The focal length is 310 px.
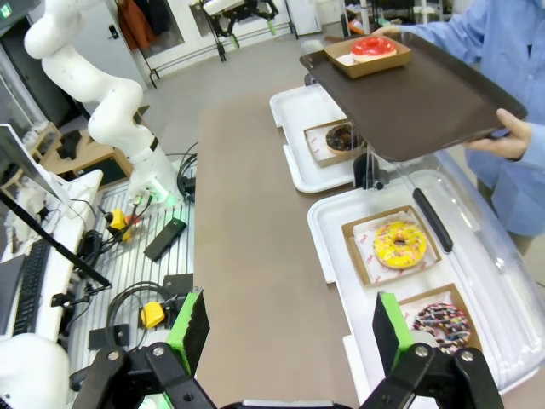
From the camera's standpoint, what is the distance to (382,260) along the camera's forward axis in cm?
49.8

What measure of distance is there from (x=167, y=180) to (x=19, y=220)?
2.591 feet

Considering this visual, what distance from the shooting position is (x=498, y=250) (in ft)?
1.449

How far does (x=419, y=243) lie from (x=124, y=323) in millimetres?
747

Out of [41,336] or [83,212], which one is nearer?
[41,336]

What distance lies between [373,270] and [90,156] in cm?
257.9

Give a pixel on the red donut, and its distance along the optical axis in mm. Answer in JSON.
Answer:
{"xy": [373, 46], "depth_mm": 522}

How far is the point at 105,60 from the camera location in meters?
3.300

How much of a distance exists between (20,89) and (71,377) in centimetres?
392.6

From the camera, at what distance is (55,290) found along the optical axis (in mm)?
807

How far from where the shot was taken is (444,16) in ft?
8.201

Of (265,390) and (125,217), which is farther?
(125,217)

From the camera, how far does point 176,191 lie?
3.286 feet

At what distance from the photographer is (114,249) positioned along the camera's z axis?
3.080 ft

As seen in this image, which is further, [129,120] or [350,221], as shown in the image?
[129,120]

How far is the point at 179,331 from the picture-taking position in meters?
0.106

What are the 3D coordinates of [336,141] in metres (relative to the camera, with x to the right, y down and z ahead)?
(0.152, -0.171, 0.719)

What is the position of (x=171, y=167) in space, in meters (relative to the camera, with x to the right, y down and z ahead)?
(-0.352, -0.155, 1.023)
